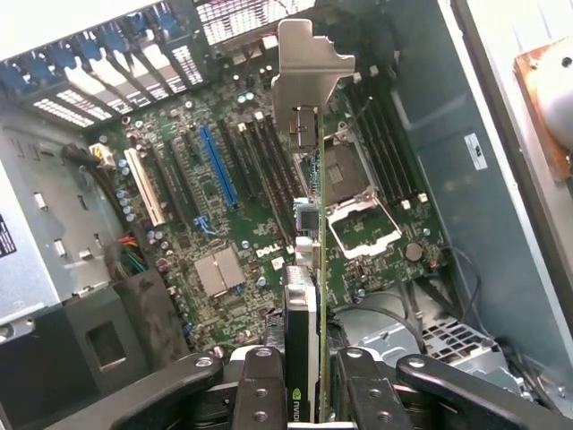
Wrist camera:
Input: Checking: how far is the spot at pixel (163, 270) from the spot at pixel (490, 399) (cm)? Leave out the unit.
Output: 34.7
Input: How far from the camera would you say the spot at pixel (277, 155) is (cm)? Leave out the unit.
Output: 38.7
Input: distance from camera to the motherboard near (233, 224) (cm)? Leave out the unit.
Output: 38.9
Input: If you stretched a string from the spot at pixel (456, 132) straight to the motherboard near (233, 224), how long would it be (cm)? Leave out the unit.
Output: 23.7
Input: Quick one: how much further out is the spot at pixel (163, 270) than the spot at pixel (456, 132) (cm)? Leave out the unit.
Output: 7.4
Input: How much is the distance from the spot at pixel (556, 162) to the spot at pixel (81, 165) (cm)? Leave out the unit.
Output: 52.8
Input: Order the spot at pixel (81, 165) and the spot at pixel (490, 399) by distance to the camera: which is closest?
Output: spot at pixel (490, 399)
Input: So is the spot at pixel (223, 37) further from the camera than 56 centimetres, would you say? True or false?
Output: False.
